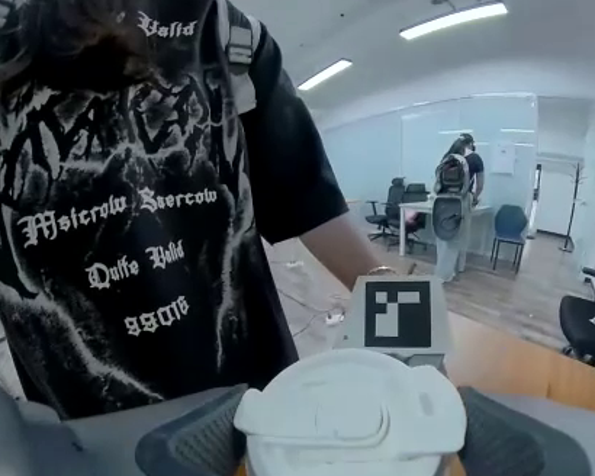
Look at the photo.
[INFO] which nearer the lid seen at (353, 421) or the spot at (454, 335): The lid seen at (353, 421).
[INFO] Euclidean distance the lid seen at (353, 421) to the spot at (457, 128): 384.1 cm.
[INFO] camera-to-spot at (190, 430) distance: 4.7 cm.
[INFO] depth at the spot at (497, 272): 196.0 cm.
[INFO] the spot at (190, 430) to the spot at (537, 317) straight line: 238.1 cm.
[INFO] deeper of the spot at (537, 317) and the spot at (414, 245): The spot at (414, 245).
